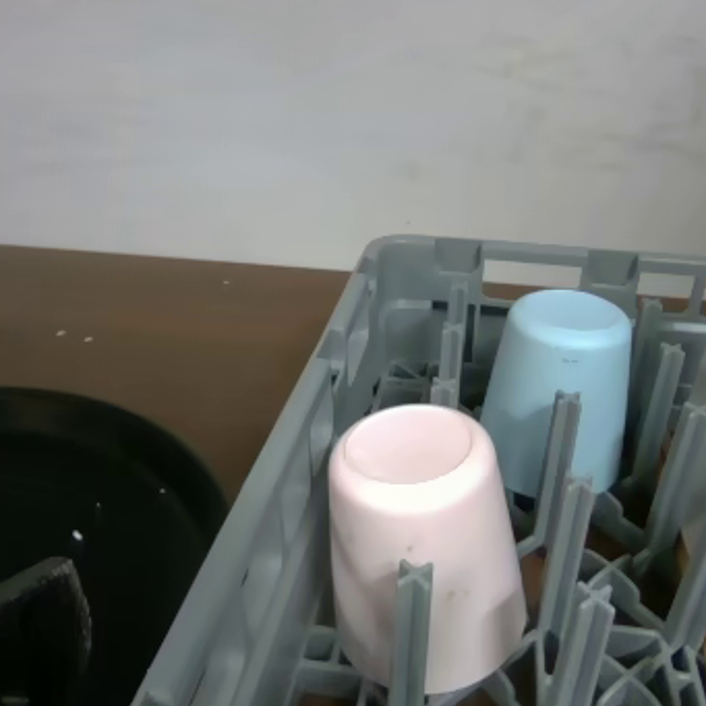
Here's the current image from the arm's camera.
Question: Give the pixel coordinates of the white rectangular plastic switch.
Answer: white rectangular plastic switch not visible

Question: tcp to the pink cup along the approach axis, how far
Roughly is fine.
Answer: approximately 10 centimetres

Question: Should the TCP slide left or right to align with the blue cup seen at [564, 344]?
Answer: right

